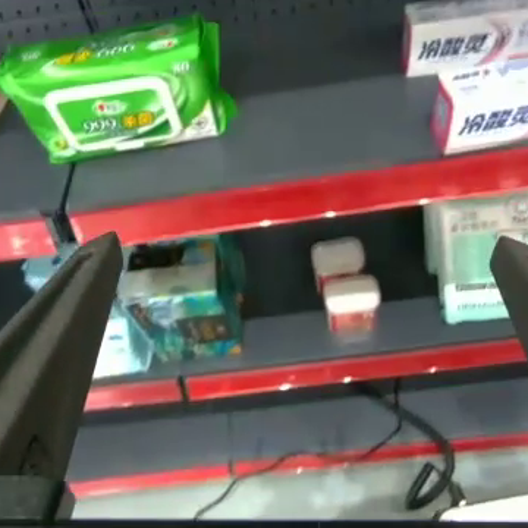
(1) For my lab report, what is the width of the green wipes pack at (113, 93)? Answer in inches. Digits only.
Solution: 4.2
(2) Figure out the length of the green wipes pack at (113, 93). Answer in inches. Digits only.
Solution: 7.3
